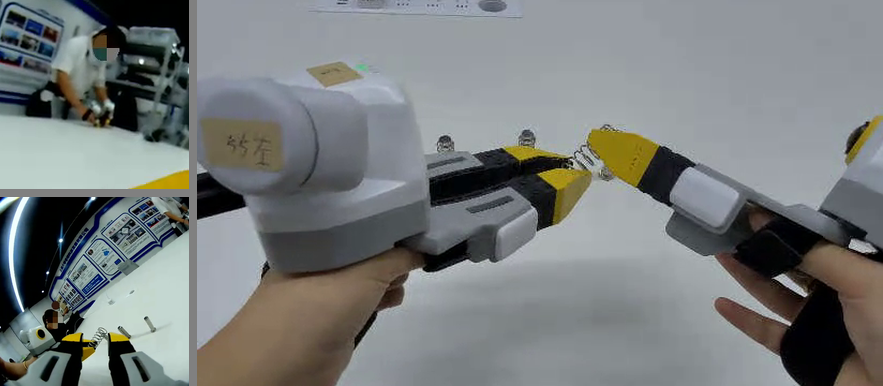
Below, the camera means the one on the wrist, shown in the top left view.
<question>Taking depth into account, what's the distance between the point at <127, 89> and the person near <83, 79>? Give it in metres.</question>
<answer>Approx. 1.18 m.</answer>
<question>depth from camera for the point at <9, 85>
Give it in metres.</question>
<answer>Approx. 2.36 m.</answer>
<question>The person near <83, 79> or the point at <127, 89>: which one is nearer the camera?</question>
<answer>The person near <83, 79>.</answer>
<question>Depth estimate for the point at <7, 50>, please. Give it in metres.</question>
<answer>Approx. 2.24 m.</answer>
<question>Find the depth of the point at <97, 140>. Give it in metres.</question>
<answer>Approx. 1.07 m.</answer>
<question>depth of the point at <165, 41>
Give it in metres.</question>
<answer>Approx. 2.34 m.</answer>
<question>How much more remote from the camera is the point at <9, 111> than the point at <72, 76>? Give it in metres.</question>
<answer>Approx. 0.86 m.</answer>
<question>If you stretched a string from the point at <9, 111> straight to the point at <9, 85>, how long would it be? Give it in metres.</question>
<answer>Approx. 0.32 m.</answer>
